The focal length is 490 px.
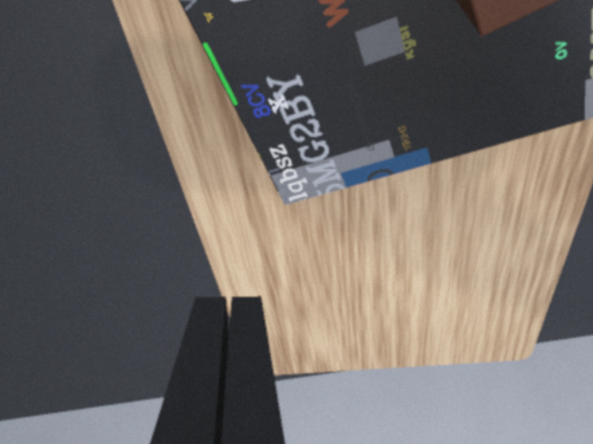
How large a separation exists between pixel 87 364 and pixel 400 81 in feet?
1.02

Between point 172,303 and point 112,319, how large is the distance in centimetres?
4.7

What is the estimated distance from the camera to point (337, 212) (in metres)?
0.25

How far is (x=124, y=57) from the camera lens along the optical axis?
0.644ft

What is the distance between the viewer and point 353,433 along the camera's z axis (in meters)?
0.56

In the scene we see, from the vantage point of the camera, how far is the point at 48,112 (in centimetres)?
21.4

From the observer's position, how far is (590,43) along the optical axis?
160 millimetres

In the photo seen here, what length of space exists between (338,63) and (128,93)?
9.7 cm

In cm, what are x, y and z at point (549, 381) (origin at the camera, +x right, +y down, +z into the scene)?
(27.5, 17.3, 54.0)

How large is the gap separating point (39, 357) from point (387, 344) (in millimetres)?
251

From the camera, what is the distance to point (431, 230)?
26.3 cm

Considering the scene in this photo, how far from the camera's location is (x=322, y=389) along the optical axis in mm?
608

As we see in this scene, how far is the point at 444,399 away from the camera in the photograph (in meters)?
0.56

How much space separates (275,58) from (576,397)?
20.65 inches

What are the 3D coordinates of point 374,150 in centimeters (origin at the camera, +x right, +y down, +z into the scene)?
(3.0, -2.8, 18.8)

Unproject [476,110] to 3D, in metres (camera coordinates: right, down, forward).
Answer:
(0.065, -0.040, 0.177)

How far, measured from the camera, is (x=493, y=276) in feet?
0.95

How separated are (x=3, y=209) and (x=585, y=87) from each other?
0.27 meters
